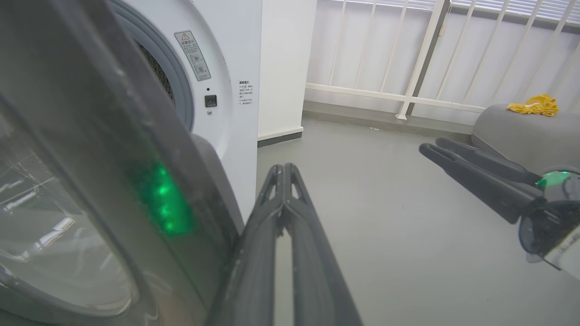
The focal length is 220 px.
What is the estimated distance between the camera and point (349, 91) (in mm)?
1773

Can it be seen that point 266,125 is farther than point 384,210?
Yes

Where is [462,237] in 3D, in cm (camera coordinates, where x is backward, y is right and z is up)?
(-80.2, 65.0, -29.8)

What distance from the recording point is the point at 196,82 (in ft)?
1.29

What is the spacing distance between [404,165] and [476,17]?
1.15 metres

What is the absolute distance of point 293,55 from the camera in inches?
44.08

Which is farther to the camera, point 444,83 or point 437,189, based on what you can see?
point 444,83

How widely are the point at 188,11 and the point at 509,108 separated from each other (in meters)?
1.81

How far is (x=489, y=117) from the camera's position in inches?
56.74

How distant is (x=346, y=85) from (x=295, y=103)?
0.72 meters

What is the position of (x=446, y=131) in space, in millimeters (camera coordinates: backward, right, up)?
(-1637, 1189, 199)

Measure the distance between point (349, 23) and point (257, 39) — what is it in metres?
1.46

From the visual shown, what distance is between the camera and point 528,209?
151 mm

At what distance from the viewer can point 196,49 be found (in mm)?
368

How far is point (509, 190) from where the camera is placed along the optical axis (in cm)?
16.2

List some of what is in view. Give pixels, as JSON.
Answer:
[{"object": "door", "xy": [113, 159]}]

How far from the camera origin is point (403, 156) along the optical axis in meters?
1.30

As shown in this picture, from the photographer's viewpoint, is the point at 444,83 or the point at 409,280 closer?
the point at 409,280
